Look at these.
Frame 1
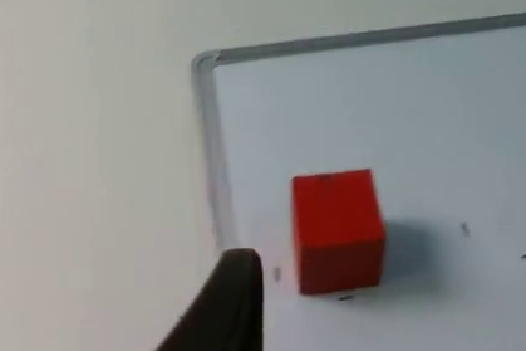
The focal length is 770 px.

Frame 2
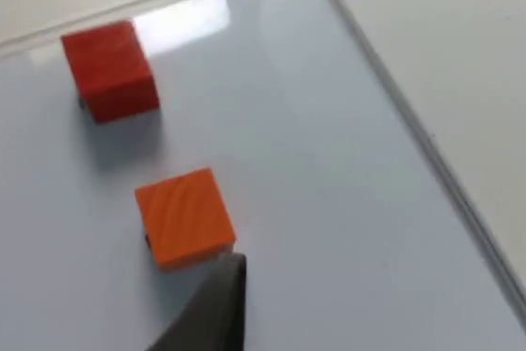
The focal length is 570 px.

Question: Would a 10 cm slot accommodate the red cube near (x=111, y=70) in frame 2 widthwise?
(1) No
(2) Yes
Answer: (2) Yes

